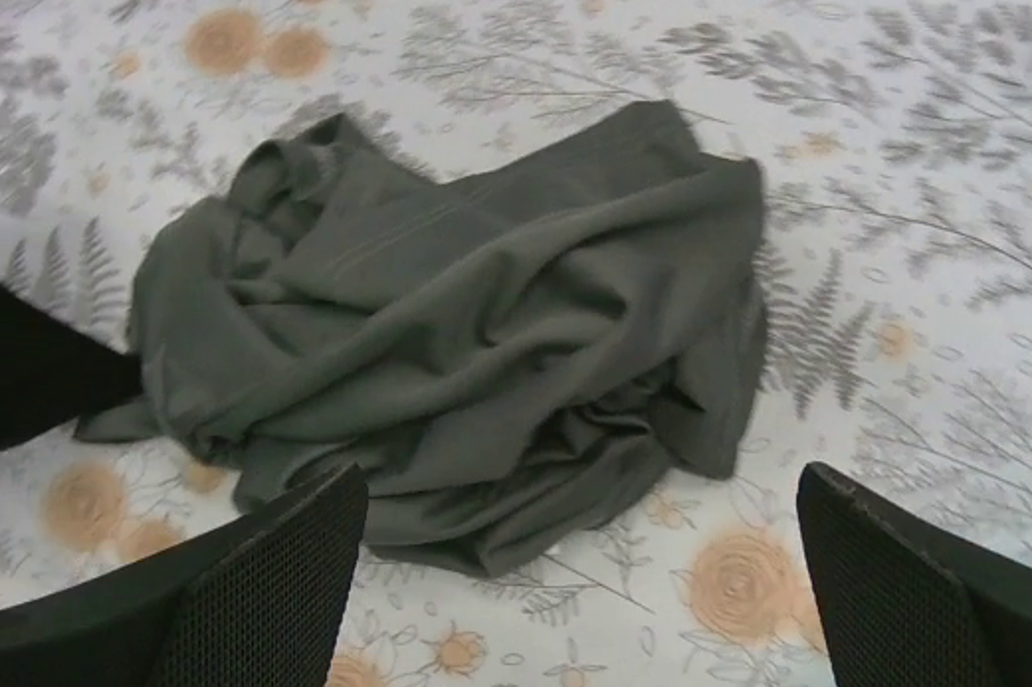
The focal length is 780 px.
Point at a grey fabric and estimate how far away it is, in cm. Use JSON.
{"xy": [514, 341], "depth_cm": 25.9}
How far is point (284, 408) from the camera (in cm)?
27.9
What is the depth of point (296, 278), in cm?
29.8
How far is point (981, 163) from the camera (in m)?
0.35
